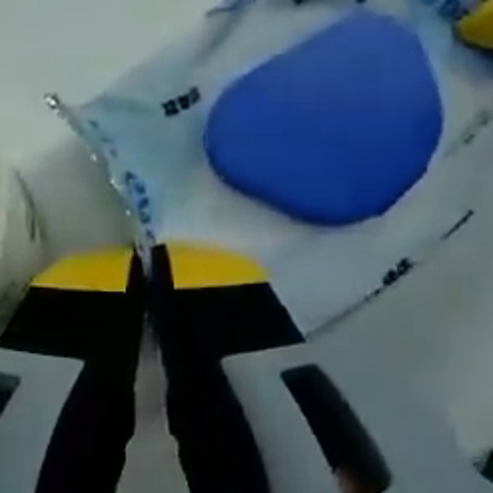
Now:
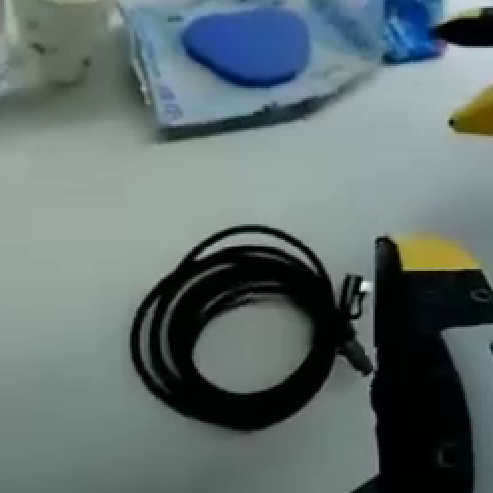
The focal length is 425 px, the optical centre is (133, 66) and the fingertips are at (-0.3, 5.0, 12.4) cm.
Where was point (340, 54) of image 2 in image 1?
[474, 85]
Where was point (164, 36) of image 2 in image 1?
[166, 155]
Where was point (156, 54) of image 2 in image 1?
[154, 205]
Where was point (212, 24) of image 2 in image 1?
[258, 92]
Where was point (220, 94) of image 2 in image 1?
[294, 263]
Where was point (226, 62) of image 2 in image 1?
[298, 183]
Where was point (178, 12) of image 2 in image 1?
[187, 82]
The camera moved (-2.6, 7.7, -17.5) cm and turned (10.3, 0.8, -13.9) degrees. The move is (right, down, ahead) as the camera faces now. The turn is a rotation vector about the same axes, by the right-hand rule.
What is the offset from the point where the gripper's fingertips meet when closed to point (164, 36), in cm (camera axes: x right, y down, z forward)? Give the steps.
Same point in image 1: (166, 155)
Lens distortion: small
Corrected for the turn = (166, 155) rotated by (-10.3, -0.8, 13.9) degrees = (129, 243)
Parallax in y = 243 - 36 = 207 px
Pixels from centre = 243 - 66 = 177 px
Depth = (focal length * move down - pixels from centre * move ahead) / parallax = (425 * 7.7 - 177 * (-17.5)) / 207 = (3272.5 - (-3097.5)) / 207 = 6370 / 207 = 30.8 cm
Right of the camera = (x - centre x) * depth / focal length = (164 - 133) * 30.8 / 425 = 2.2 cm
Down from the camera = (y - centre y) * depth / focal length = (36 - 66) * 30.8 / 425 = -2.2 cm
From the fingertips = (right, down, depth) - fingertips = (2.2, -2.2, 30.8) - (-0.3, 5.0, 12.4) = (2.5, -7.2, 18.4) cm
Is that point where the fingertips would close? no
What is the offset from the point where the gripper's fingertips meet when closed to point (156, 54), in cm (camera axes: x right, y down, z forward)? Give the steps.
Same point in image 1: (154, 205)
Lens distortion: small
Corrected for the turn = (154, 205) rotated by (-10.3, -0.8, 13.9) degrees = (103, 295)
Parallax in y = 295 - 54 = 241 px
Pixels from centre = 295 - 66 = 229 px
Depth = (focal length * move down - pixels from centre * move ahead) / parallax = (425 * 7.7 - 229 * (-17.5)) / 241 = (3272.5 - (-4007.5)) / 241 = 7280 / 241 = 30.2 cm
Right of the camera = (x - centre x) * depth / focal length = (156 - 133) * 30.2 / 425 = 1.6 cm
Down from the camera = (y - centre y) * depth / focal length = (54 - 66) * 30.2 / 425 = -0.9 cm
From the fingertips = (right, down, depth) - fingertips = (1.6, -0.9, 30.2) - (-0.3, 5.0, 12.4) = (1.9, -5.9, 17.8) cm
Is that point where the fingertips would close? no
